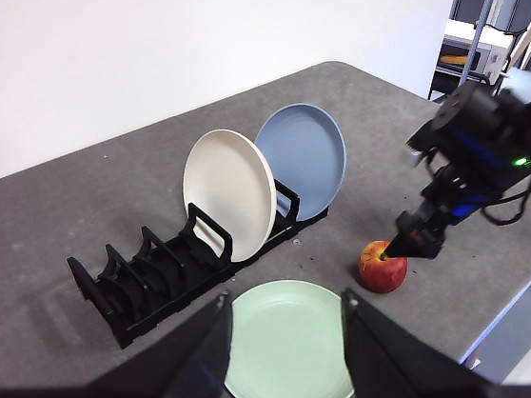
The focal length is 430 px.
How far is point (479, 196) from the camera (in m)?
0.51
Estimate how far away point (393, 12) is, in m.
1.33
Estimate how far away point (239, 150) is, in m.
0.64
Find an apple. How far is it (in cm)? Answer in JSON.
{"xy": [383, 272], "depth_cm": 62.7}
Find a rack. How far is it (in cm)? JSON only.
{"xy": [140, 291], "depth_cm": 61.5}
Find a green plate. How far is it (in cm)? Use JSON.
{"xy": [287, 373], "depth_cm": 55.1}
